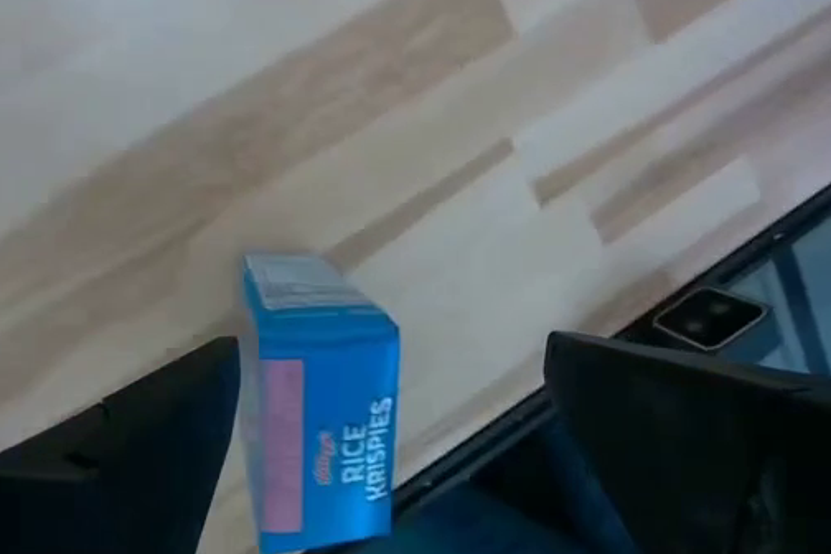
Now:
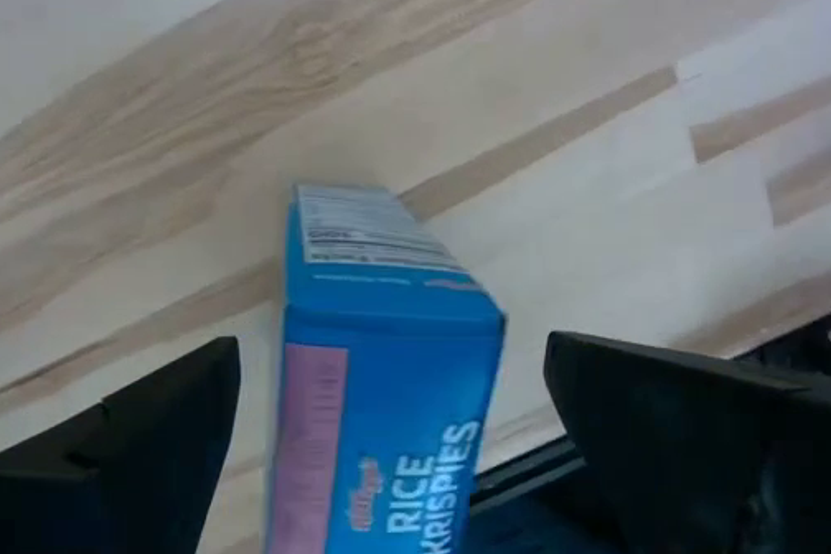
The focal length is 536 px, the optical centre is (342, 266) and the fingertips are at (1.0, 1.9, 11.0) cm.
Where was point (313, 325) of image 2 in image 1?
[277, 347]
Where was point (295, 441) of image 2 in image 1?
[273, 424]
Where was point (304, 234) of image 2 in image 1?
[259, 290]
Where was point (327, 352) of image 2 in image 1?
[289, 363]
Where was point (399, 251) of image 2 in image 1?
[328, 295]
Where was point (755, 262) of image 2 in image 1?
[597, 273]
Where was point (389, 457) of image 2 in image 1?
[337, 428]
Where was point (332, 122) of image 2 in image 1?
[264, 205]
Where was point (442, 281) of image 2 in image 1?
[358, 310]
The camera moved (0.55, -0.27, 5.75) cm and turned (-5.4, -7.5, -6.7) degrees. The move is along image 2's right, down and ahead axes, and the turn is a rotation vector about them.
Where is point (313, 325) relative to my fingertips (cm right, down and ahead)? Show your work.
In image 1: (277, 347)
Lens distortion: small
With the camera's turn undone = (277, 347) rotated by (5.4, 7.5, 6.7) degrees = (342, 292)
Parallax in y = 292 - 325 = -33 px
Pixels from centre = 292 - 266 = 26 px
Depth = (focal length * move down - pixels from centre * move ahead) / parallax = (536 * (-0.27) - 26 * 5.75) / (-33) = (-144.72 - 149.5) / (-33) = -294.22 / (-33) = 8.9 cm
Right of the camera = (x - centre x) * depth / focal length = (313 - 342) * 8.9 / 536 = -0.5 cm
Down from the camera = (y - centre y) * depth / focal length = (325 - 266) * 8.9 / 536 = 1.0 cm
From the fingertips = (right, down, depth) - fingertips = (-0.5, 1.0, 8.9) - (1.0, 1.9, 11.0) = (-1.5, -0.9, -2.1) cm
If I closed now, would that point be between the fingertips? maybe
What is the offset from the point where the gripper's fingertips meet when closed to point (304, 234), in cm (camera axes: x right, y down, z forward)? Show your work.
In image 1: (259, 290)
Lens distortion: small
With the camera's turn undone = (259, 290) rotated by (5.4, 7.5, 6.7) degrees = (330, 234)
Parallax in x = 330 - 304 = 26 px
Pixels from centre = 330 - 342 = -12 px
Depth = (focal length * move right - pixels from centre * move ahead) / parallax = (536 * 0.55 - (-12) * 5.75) / 26 = (294.8 - (-69)) / 26 = 363.8 / 26 = 14.0 cm
Right of the camera = (x - centre x) * depth / focal length = (304 - 342) * 14.0 / 536 = -1.0 cm
Down from the camera = (y - centre y) * depth / focal length = (234 - 266) * 14.0 / 536 = -0.8 cm
From the fingertips = (right, down, depth) - fingertips = (-1.0, -0.8, 14.0) - (1.0, 1.9, 11.0) = (-2.0, -2.7, 3.0) cm
If I closed now, would that point be between the fingertips? no
